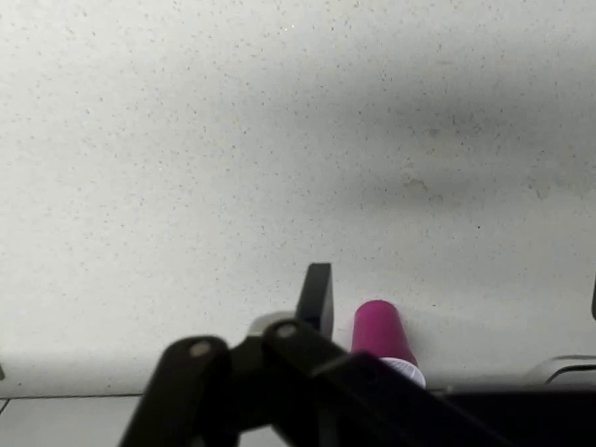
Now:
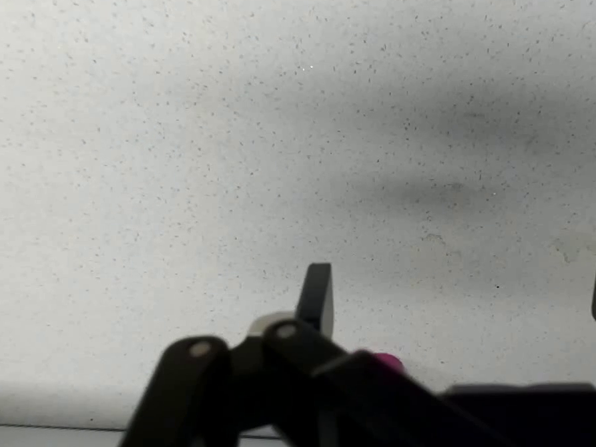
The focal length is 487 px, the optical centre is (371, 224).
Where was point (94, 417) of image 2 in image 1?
[111, 384]
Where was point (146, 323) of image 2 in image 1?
[156, 286]
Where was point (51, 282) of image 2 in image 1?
[64, 251]
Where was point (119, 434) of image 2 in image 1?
[136, 398]
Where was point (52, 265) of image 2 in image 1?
[64, 235]
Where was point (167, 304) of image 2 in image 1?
[174, 265]
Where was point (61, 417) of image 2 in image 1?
[80, 386]
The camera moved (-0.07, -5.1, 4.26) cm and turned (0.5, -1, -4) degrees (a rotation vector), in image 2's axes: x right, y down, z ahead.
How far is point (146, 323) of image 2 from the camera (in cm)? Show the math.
Match in image 1: (156, 286)
Lens distortion: small
Corrected for the turn = (156, 286) rotated by (-0.5, 1, 4) degrees = (162, 275)
Parallax in y = 275 - 323 = -48 px
Pixels from centre = 275 - 224 = 51 px
Depth = (focal length × move down - pixels from centre × move ahead) / parallax = (487 × (-5.1) - 51 × 4.26) / (-48) = (-2483.7 - 217.26) / (-48) = -2700.96 / (-48) = 56.3 cm
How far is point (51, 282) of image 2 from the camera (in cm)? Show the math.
Match in image 1: (64, 251)
Lens distortion: small
Corrected for the turn = (64, 251) rotated by (-0.5, 1, 4) degrees = (74, 234)
Parallax in y = 234 - 282 = -48 px
Pixels from centre = 234 - 224 = 10 px
Depth = (focal length × move down - pixels from centre × move ahead) / parallax = (487 × (-5.1) - 10 × 4.26) / (-48) = (-2483.7 - 42.6) / (-48) = -2526.3 / (-48) = 52.6 cm
